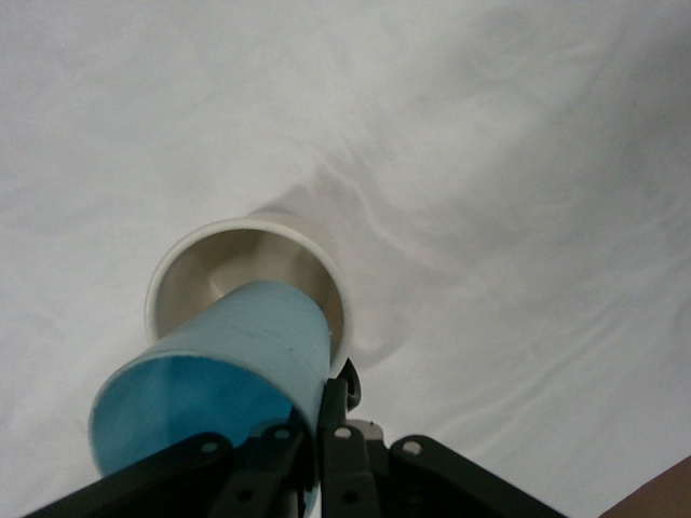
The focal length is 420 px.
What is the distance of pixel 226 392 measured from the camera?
0.615 ft

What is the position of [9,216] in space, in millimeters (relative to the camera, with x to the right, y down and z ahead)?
(-210, -29, 257)

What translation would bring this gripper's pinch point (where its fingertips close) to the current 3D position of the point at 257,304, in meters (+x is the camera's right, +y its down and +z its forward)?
(-0.024, -0.047, -0.008)

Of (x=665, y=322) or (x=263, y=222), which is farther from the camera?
(x=665, y=322)

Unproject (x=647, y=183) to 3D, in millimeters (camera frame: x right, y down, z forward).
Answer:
(191, -51, 266)

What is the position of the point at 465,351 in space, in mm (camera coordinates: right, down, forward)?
(79, 59, 284)

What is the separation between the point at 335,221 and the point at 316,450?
0.527 feet

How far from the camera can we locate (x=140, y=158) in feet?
0.831

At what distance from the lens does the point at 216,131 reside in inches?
9.93

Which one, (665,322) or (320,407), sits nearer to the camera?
(320,407)

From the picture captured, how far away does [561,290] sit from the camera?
278 mm

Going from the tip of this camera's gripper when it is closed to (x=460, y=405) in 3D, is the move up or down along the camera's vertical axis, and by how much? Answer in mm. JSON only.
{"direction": "down", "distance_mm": 36}

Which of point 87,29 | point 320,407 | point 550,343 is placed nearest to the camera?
point 320,407

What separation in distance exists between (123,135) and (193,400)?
17.1 cm

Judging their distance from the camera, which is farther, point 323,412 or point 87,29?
point 87,29

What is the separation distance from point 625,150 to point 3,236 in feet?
1.292

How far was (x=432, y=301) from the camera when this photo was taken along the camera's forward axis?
27.7 centimetres

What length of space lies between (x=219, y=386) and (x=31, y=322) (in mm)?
172

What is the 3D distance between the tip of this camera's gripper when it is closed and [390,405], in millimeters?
135

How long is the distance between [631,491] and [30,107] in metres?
0.480

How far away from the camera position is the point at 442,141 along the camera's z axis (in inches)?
10.18

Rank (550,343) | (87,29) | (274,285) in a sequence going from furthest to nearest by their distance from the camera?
(550,343) → (87,29) → (274,285)

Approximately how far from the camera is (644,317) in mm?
284

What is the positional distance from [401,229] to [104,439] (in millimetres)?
193

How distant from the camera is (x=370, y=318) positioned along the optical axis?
0.277m

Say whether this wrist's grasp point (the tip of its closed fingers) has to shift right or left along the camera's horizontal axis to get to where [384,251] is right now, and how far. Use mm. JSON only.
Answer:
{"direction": "right", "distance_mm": 33}

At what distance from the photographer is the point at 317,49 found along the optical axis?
0.808 ft
